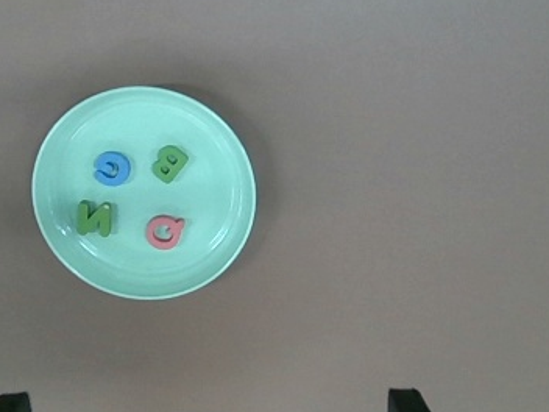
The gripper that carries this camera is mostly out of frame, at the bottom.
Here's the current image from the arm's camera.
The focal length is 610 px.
### Tell me how far into the scene the mint green plate near x=216, y=180 sits, measured from the camera.
[a] 104.3 cm
[b] 197.3 cm
[c] 55.1 cm
c

### Say whether I should move up or down, in my camera's view, to point at the mint green plate near x=216, y=180.
[a] down
[b] up
b

